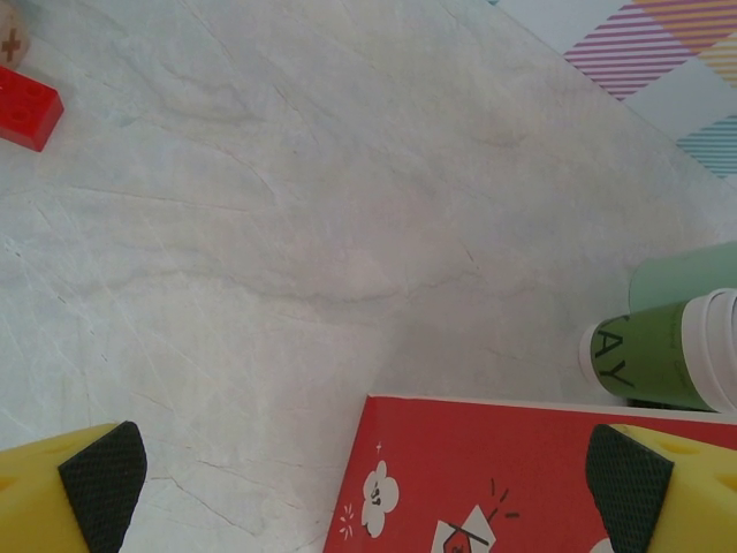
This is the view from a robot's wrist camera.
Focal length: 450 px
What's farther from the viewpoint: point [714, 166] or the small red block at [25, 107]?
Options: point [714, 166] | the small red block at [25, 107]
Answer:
point [714, 166]
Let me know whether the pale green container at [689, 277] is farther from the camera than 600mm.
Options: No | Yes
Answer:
No
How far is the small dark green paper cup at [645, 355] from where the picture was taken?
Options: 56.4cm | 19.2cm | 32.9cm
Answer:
32.9cm
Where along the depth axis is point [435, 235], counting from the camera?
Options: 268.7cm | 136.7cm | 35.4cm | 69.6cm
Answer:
35.4cm
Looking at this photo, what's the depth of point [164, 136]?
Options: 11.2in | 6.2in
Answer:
11.2in
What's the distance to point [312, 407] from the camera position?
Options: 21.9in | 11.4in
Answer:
11.4in
